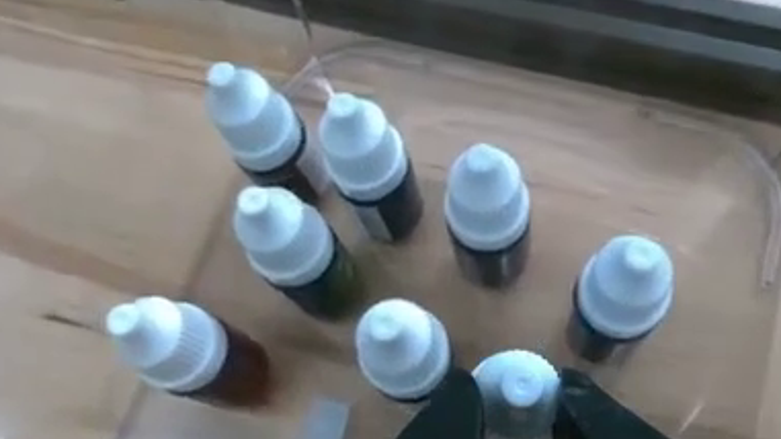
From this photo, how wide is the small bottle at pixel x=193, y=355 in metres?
0.017 m
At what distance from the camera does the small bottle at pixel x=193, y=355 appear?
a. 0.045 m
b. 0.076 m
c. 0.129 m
c
